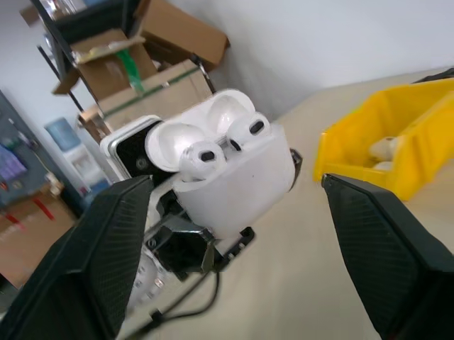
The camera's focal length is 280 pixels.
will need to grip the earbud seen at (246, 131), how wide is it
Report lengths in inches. approx. 0.5 inches
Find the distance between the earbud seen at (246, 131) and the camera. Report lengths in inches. approx. 4.9 inches
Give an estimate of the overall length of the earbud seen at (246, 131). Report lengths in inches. approx. 0.8 inches
